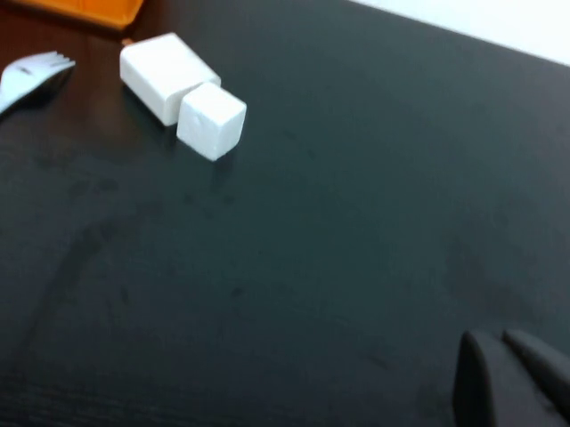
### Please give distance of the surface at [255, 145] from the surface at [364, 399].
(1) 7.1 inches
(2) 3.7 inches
1

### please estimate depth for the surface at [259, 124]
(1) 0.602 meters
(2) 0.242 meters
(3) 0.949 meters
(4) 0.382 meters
4

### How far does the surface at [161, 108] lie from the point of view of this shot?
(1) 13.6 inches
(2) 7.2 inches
1

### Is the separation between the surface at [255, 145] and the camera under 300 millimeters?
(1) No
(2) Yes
1

